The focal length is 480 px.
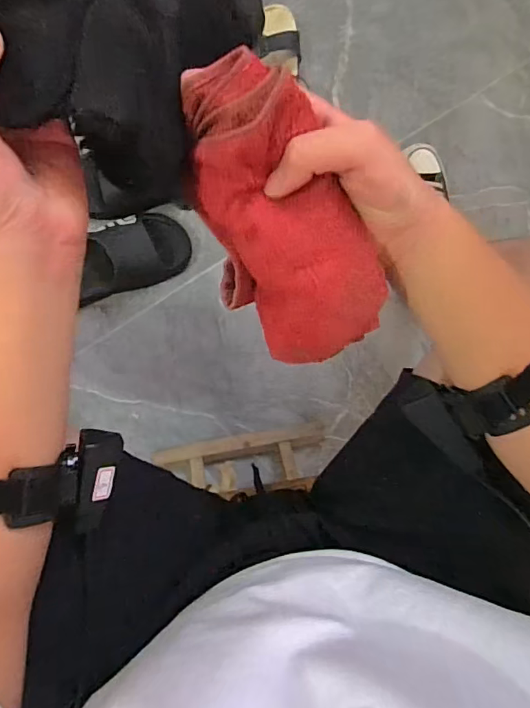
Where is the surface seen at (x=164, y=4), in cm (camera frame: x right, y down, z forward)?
(-5.6, -19.5, 25.8)

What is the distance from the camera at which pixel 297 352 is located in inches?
13.54

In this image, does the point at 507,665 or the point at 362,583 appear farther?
the point at 362,583

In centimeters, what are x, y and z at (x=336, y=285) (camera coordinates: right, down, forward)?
(4.5, -4.3, 30.1)

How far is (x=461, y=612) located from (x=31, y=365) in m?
0.301

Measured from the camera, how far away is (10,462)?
0.963ft

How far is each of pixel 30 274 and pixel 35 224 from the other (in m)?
0.028

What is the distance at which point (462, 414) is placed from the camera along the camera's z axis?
14.03 inches

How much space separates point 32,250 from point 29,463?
5.24 inches

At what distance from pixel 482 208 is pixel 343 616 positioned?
32.15 inches

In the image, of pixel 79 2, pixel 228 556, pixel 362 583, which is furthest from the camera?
pixel 228 556

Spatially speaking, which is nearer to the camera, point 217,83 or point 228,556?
point 217,83

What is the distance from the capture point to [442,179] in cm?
85.9

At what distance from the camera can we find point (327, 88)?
860 millimetres

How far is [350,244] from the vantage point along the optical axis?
29.6 centimetres

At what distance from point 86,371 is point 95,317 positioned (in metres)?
0.094

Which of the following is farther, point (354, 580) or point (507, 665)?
point (354, 580)

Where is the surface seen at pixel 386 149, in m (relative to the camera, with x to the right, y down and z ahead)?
(0.069, -0.117, 0.269)

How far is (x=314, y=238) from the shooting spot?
29.1cm

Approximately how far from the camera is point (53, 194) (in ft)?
0.885

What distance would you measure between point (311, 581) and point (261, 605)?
0.142ft

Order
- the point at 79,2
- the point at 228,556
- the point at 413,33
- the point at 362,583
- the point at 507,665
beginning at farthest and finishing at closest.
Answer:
the point at 413,33
the point at 228,556
the point at 362,583
the point at 507,665
the point at 79,2

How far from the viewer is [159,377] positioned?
2.819ft
